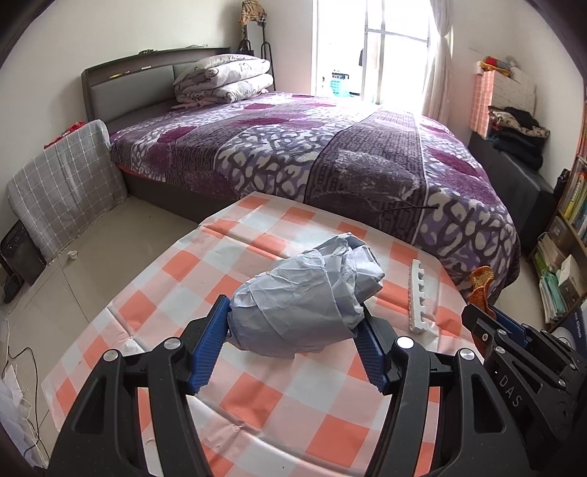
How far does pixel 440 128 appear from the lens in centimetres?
100.5

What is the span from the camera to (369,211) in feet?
1.48

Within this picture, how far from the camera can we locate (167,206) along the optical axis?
0.90 meters

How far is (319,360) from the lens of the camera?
0.828 ft

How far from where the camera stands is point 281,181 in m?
0.52

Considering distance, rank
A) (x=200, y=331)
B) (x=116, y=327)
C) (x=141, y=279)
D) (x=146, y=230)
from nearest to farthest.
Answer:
1. (x=200, y=331)
2. (x=116, y=327)
3. (x=141, y=279)
4. (x=146, y=230)

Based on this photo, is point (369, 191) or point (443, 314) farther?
point (369, 191)

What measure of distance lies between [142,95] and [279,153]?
1.46m

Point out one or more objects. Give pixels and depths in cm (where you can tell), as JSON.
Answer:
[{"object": "crumpled pale blue paper wad", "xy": [308, 297], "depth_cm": 8.8}, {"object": "grey checked cushion", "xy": [63, 190]}]

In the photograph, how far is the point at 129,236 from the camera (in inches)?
32.17

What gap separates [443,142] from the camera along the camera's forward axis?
2.359 feet

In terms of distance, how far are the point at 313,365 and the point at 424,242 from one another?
339 mm

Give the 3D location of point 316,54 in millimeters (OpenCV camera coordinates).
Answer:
(303, -2053, 1819)

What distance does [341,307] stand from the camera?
0.275ft

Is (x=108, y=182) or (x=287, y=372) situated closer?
(x=287, y=372)

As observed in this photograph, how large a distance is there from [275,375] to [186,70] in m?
1.81

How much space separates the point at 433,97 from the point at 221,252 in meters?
2.28

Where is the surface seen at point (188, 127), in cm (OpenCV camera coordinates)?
(-41.5, -47.7, 78.4)
